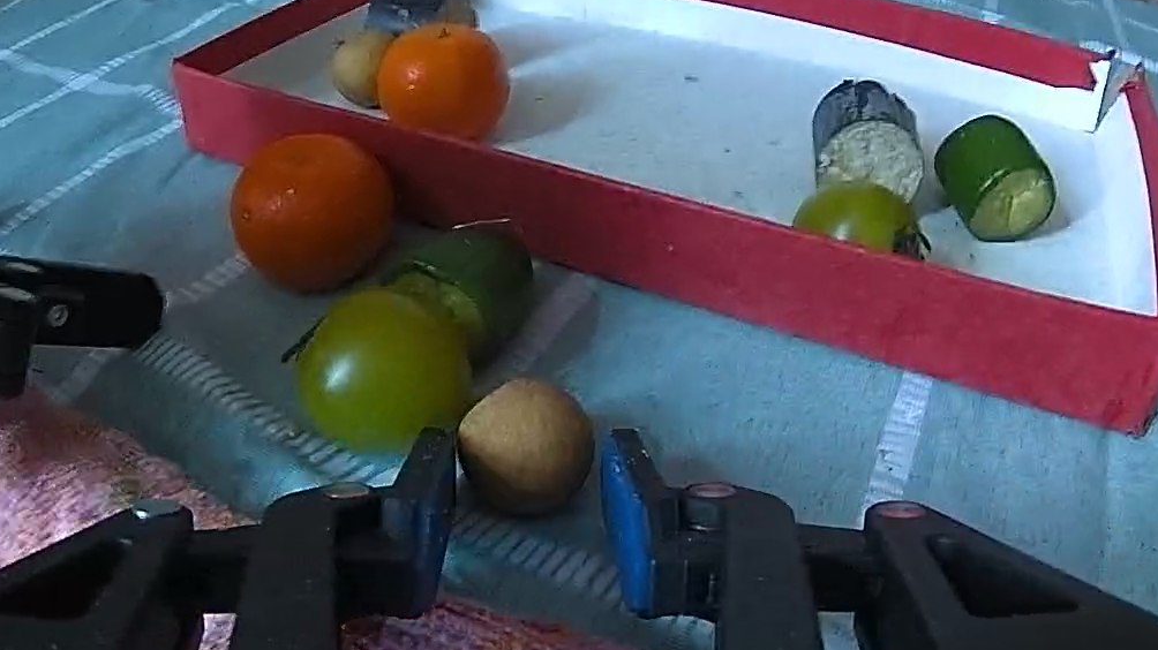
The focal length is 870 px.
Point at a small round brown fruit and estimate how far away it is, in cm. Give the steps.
Position in the image: (525, 441)
Endpoints: (474, 488), (581, 410)
Size in the image = √((581 − 474)² + (488 − 410)²) = 132 px
True size ≈ 2.3 cm
Depth = focal length × true size / size in the image = 870 × 2.3 / 132 = 15.2 cm
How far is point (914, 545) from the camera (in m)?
0.078
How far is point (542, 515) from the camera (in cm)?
15.4
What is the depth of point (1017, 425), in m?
0.178
